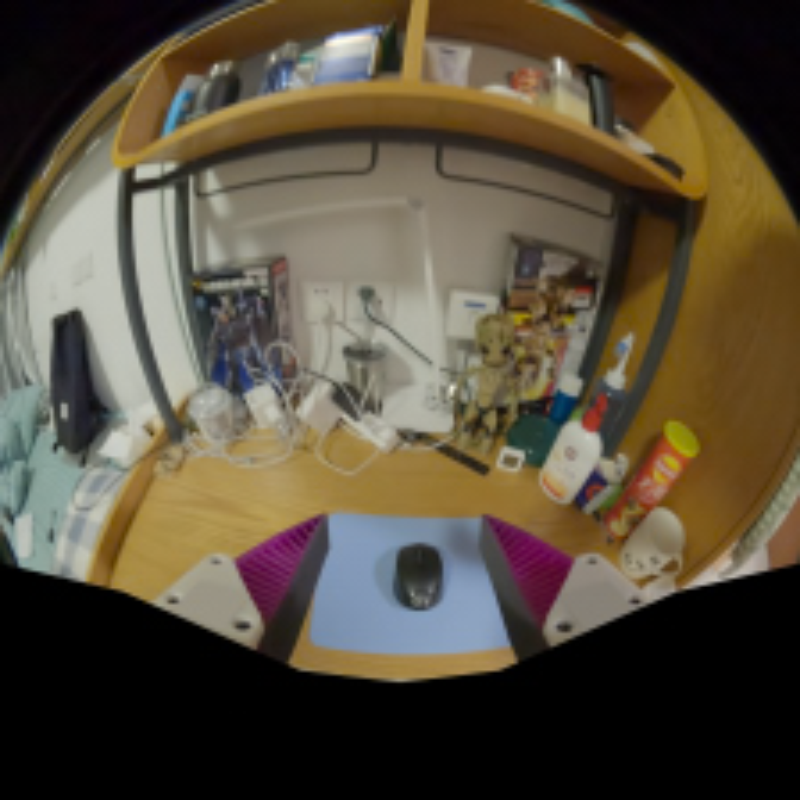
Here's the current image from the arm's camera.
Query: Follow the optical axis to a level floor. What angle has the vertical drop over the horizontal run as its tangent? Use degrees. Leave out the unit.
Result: 37
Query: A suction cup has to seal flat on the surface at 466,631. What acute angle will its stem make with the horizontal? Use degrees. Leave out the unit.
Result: 90
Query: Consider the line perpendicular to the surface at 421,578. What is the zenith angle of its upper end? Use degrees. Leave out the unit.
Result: 4
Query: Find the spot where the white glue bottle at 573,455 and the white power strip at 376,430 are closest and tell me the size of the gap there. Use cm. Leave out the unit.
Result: 25
